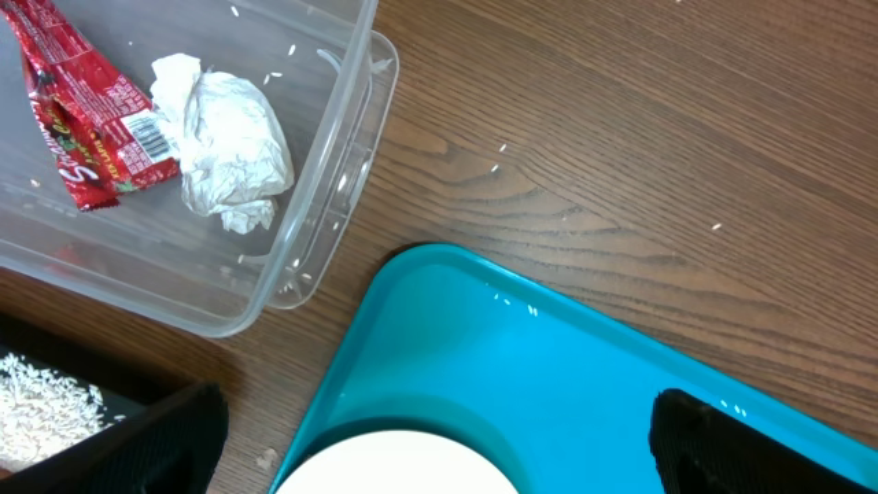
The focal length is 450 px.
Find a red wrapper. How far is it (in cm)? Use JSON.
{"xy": [92, 110], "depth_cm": 23.9}
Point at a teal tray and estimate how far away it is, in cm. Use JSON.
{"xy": [480, 361], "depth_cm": 30.6}
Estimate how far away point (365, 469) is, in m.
0.299
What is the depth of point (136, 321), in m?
0.299
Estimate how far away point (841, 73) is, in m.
0.315
